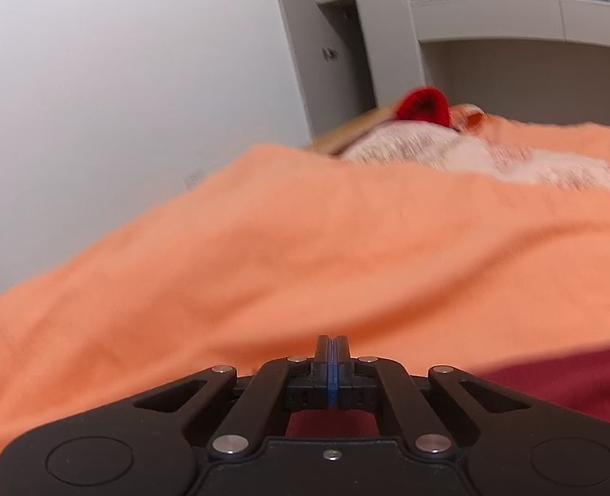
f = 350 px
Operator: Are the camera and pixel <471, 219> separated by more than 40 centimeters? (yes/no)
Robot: No
